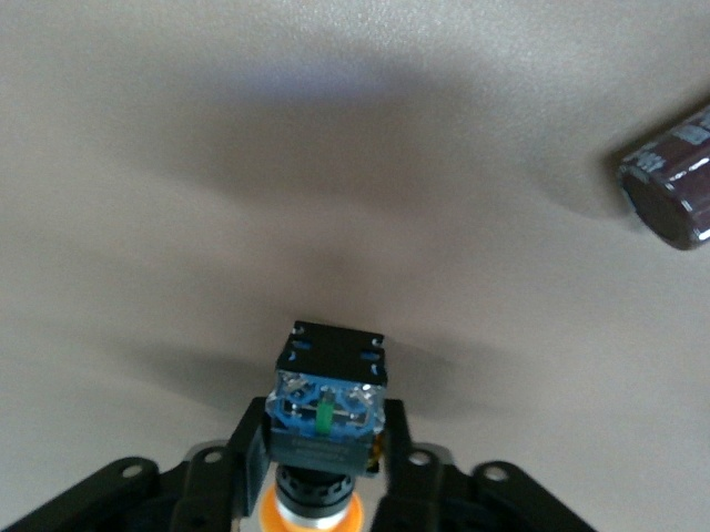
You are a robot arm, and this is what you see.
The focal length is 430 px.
The spot at pixel column 328, row 96 and the yellow button at pixel column 320, row 438: distance? No need to be exact. Use a full sentence.
=> The direct distance between the spot at pixel column 328, row 96 and the yellow button at pixel column 320, row 438 works out to 10 cm.
Tell me the distance from the viewpoint to the yellow button at pixel column 320, row 438. No need to be exact. Use a full sentence.
=> In camera coordinates, the yellow button at pixel column 320, row 438 has a depth of 13 cm.
How far away does the spot at pixel column 328, row 96 sit from the point where this was shot? No need to be exact. Use a full sentence.
=> The estimated depth of the spot at pixel column 328, row 96 from the camera is 12 cm.
What depth does the camera see the spot at pixel column 508, row 481 at? No need to be exact. Use a full sentence.
=> From the viewpoint of this photo, the spot at pixel column 508, row 481 is 10 cm away.
Compute the norm of the vector from the spot at pixel column 508, row 481 to the spot at pixel column 467, row 175. No need to be exact. Use a full sentence.
=> The direct distance between the spot at pixel column 508, row 481 and the spot at pixel column 467, row 175 works out to 8 cm.
How far from the camera would you say the spot at pixel column 113, row 87 is? No need to be exact. Use a full sentence.
=> The depth of the spot at pixel column 113, row 87 is 12 cm.
